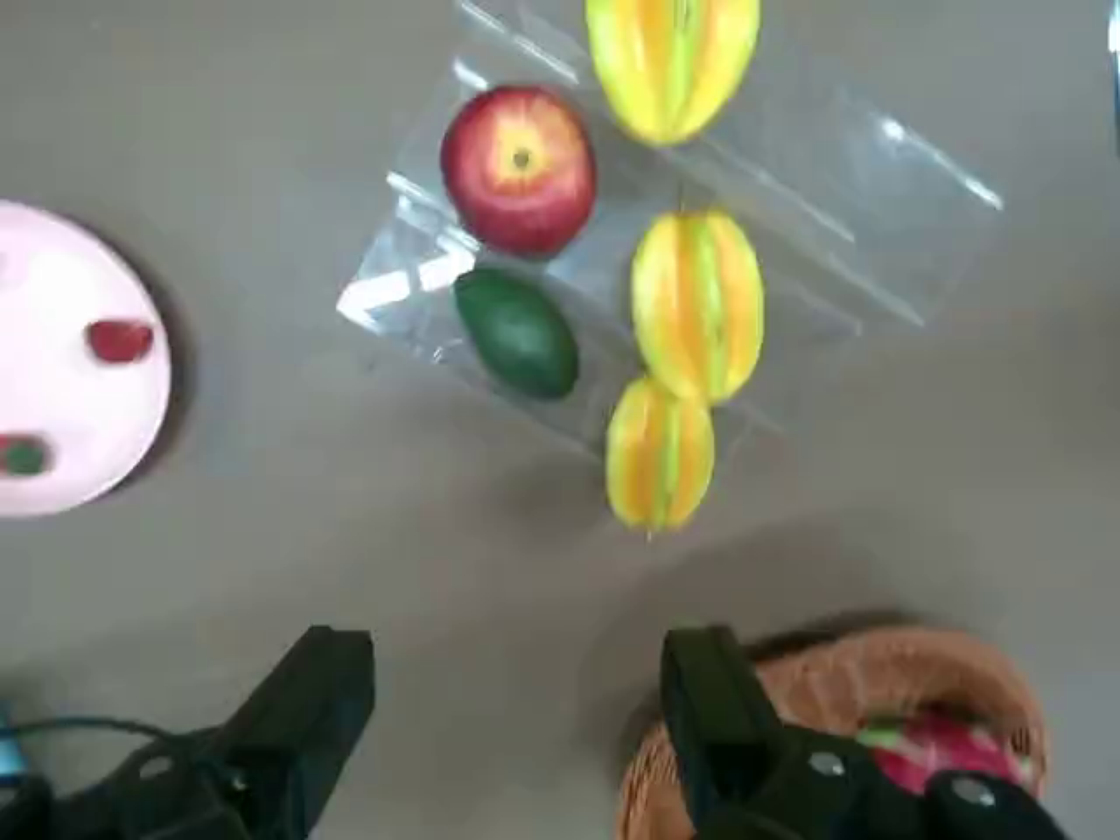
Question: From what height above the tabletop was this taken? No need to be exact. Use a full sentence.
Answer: The camera is 489 millimeters above the tabletop.

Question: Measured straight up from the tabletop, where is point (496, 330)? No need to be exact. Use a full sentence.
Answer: Measured up from the tabletop, point (496, 330) is at 79 millimeters.

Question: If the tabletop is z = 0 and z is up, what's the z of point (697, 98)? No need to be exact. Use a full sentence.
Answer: Point (697, 98) is 199 millimeters above the tabletop.

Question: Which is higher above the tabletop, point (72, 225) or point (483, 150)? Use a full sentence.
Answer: The one that's higher is point (483, 150).

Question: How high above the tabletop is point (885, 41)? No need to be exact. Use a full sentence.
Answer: Point (885, 41) is 0 millimeters above the tabletop.

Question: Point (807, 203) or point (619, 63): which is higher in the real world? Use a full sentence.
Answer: The one that's higher is point (619, 63).

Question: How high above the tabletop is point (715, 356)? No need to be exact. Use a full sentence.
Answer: Relative to the tabletop, the height of point (715, 356) is 143 millimeters.

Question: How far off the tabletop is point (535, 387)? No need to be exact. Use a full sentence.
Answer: Measured up from the tabletop, point (535, 387) is at 76 millimeters.

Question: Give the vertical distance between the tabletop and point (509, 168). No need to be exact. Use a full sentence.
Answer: Measured up from the tabletop, point (509, 168) is at 159 millimeters.

